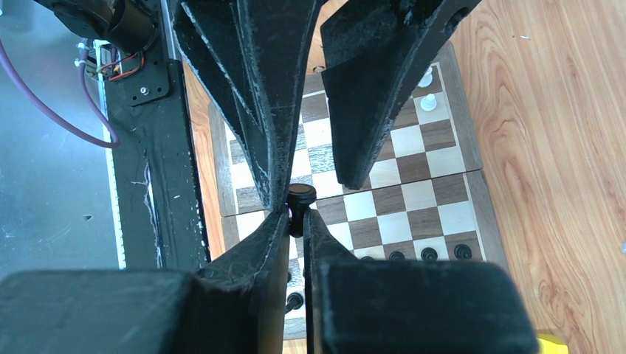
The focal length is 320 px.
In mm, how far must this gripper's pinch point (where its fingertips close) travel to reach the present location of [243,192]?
230

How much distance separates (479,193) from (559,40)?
0.190 m

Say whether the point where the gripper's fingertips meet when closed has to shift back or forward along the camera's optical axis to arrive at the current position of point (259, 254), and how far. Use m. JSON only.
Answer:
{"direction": "back", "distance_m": 0.059}

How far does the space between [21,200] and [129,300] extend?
1.982 feet

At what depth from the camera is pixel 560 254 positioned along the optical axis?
31.4cm

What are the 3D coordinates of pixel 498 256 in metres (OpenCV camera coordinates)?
(0.183, 0.078, 0.304)

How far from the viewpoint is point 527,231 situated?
0.323 m

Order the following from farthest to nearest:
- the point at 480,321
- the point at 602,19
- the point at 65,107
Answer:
the point at 65,107 → the point at 602,19 → the point at 480,321

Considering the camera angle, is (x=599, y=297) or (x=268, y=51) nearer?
(x=268, y=51)

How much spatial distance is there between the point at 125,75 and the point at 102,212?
0.194 m

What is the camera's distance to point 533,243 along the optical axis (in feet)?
1.052

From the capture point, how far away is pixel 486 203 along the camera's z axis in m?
0.311

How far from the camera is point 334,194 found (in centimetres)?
34.5

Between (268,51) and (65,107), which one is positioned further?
(65,107)

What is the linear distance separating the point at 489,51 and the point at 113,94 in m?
0.493

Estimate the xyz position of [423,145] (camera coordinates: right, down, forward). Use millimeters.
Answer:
(118, -31, 330)

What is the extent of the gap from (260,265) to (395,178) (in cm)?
27.2

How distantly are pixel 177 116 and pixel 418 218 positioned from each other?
0.332 metres

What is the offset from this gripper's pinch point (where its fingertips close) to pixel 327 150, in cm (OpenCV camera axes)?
(2.5, -4.6, 20.3)

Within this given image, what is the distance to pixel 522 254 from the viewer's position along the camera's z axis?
32.2 cm

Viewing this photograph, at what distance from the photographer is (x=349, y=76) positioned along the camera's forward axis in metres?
0.130

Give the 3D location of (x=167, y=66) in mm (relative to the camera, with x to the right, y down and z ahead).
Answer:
(-195, -149, 432)

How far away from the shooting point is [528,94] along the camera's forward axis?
0.335 metres

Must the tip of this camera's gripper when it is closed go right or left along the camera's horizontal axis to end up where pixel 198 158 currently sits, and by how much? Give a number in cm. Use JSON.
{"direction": "left", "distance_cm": 14.0}

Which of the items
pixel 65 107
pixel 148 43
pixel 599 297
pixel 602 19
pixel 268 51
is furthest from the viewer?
pixel 65 107

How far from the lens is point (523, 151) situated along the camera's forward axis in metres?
0.331

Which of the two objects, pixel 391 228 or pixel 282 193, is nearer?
pixel 282 193
